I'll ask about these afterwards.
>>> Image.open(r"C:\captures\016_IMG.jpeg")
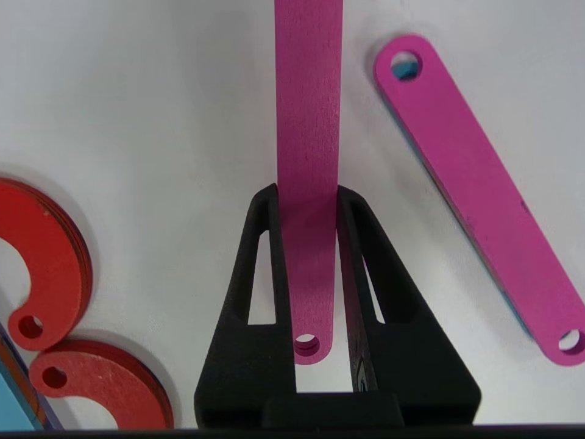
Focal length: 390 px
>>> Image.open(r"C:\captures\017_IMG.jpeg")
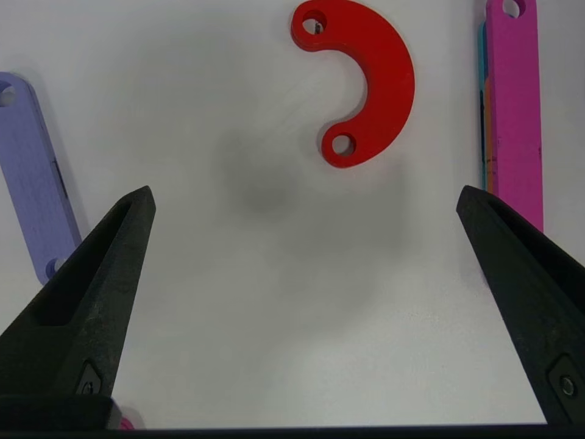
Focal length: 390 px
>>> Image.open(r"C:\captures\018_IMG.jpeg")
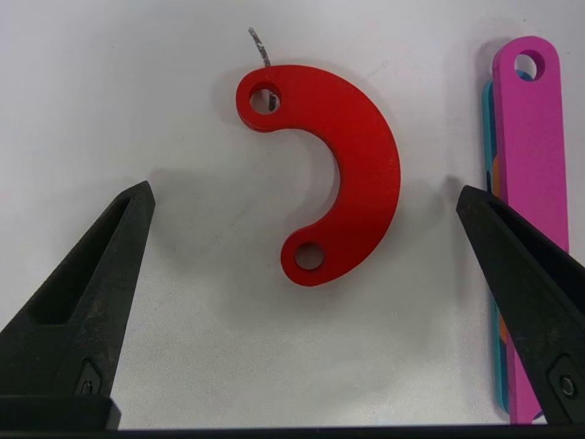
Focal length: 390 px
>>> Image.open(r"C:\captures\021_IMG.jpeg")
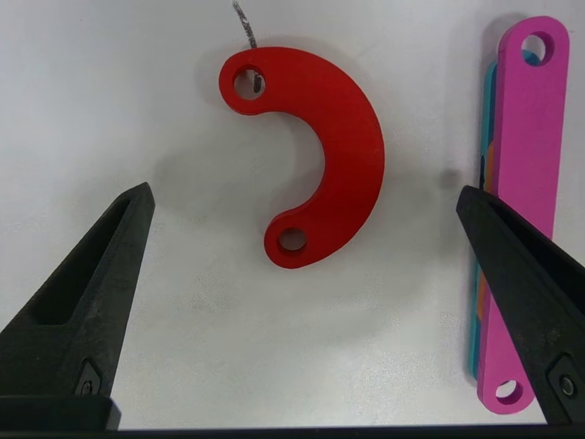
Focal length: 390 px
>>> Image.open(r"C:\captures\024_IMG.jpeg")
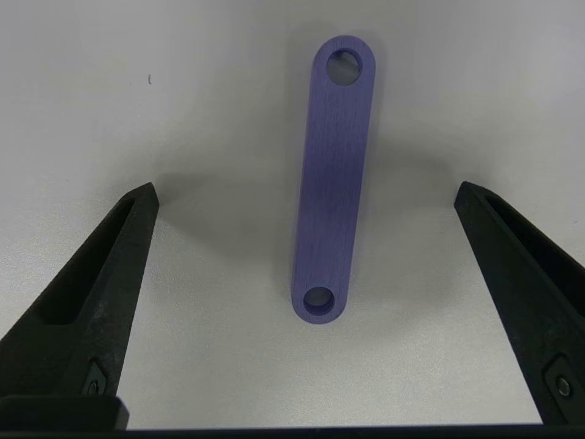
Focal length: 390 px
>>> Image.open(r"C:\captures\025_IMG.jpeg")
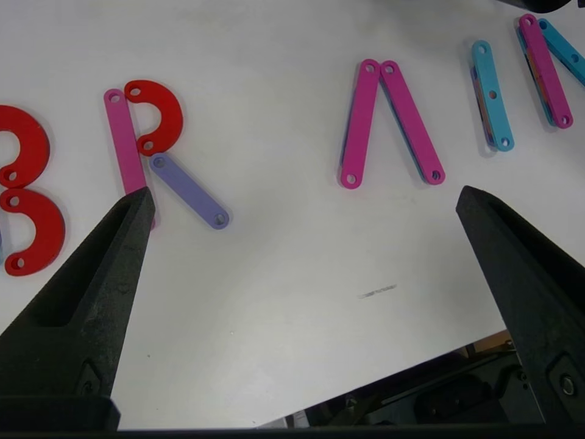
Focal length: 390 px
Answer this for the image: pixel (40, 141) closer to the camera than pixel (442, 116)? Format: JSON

{"estimate": true}

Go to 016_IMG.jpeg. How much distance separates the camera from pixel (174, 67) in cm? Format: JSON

{"estimate_cm": 13.5}

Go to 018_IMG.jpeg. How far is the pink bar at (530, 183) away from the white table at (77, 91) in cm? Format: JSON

{"estimate_cm": 14.4}

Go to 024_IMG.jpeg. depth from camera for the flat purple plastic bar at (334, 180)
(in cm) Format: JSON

{"estimate_cm": 11.8}

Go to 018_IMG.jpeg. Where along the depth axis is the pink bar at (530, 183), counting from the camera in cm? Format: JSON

{"estimate_cm": 12.5}

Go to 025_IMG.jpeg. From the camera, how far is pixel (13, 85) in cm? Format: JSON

{"estimate_cm": 32.7}

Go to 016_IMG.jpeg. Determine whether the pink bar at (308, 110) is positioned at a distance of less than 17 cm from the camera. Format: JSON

{"estimate": true}

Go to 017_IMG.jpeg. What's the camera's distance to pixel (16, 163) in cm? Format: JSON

{"estimate_cm": 14.7}

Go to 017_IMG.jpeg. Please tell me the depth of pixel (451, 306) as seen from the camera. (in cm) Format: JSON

{"estimate_cm": 17.3}

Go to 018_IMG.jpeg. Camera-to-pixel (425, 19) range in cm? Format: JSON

{"estimate_cm": 12.5}

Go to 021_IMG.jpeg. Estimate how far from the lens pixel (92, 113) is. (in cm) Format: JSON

{"estimate_cm": 12.1}

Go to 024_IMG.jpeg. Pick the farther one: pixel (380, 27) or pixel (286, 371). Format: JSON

{"estimate": "pixel (286, 371)"}

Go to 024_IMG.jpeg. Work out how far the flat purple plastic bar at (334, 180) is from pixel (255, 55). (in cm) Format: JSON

{"estimate_cm": 4.4}

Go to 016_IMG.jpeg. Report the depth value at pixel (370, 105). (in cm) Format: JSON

{"estimate_cm": 13.6}

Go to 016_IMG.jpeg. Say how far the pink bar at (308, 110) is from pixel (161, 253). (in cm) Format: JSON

{"estimate_cm": 7.9}

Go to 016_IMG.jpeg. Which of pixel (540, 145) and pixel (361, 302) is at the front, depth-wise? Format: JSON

{"estimate": "pixel (361, 302)"}

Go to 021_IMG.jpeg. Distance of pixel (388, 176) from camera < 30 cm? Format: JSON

{"estimate": true}

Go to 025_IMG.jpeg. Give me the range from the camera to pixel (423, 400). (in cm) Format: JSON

{"estimate_cm": 44.8}

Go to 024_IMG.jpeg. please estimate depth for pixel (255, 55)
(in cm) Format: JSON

{"estimate_cm": 11.7}

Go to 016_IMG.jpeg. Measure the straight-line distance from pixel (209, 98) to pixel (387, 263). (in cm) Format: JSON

{"estimate_cm": 8.4}

